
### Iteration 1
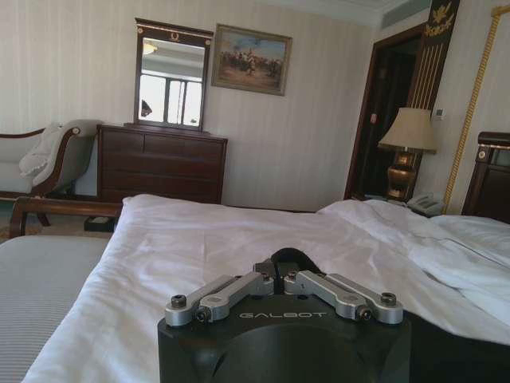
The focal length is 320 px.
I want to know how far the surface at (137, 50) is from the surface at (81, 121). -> 3.2 ft
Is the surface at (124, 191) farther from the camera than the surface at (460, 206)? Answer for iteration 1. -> Yes

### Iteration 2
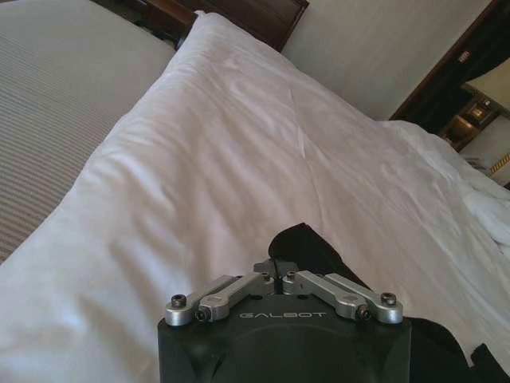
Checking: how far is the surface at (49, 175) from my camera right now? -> 1.6 ft
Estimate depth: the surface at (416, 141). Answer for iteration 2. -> 5.0 ft
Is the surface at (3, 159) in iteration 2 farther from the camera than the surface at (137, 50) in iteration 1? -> No
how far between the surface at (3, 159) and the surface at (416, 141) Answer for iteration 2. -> 5.2 ft
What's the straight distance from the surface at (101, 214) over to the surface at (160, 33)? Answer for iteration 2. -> 9.0 ft
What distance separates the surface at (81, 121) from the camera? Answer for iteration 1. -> 8.4 ft
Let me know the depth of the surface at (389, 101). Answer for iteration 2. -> 11.6 ft
